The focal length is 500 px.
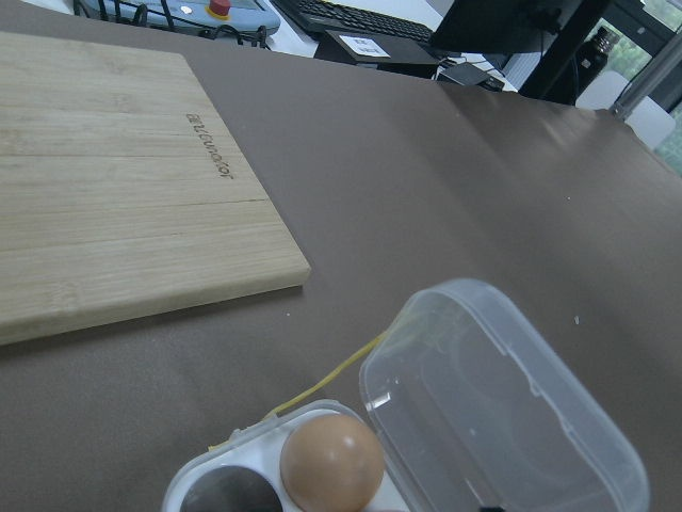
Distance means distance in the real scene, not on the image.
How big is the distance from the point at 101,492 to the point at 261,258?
0.493 ft

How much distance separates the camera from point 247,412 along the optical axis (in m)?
0.256

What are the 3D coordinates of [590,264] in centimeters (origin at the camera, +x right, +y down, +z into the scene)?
(27.7, 0.6, 55.0)

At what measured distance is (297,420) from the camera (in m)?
0.224

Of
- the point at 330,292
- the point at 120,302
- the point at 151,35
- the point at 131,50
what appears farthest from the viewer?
the point at 151,35

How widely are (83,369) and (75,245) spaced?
0.064 metres

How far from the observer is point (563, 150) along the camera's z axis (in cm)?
77.1

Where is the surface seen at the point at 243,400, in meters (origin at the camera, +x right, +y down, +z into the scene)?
(-0.051, 0.074, 0.259)

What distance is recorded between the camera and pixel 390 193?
0.460 meters

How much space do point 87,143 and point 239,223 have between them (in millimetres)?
104

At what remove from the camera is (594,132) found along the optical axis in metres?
0.924

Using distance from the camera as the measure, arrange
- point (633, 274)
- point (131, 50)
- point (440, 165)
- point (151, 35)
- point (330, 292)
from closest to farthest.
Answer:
1. point (330, 292)
2. point (131, 50)
3. point (151, 35)
4. point (440, 165)
5. point (633, 274)

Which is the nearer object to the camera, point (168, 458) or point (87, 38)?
point (168, 458)

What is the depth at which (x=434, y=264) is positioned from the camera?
1.366 ft

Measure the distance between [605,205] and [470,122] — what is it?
226 millimetres

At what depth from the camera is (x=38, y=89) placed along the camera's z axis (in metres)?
0.317

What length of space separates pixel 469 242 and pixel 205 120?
10.11 inches

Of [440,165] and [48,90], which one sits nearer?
[48,90]

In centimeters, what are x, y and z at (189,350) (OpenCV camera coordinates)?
(-8.1, 4.9, 26.4)

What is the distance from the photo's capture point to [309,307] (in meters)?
0.322

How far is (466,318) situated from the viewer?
7.55 inches

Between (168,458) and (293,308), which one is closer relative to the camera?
(168,458)

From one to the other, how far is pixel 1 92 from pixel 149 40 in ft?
0.575
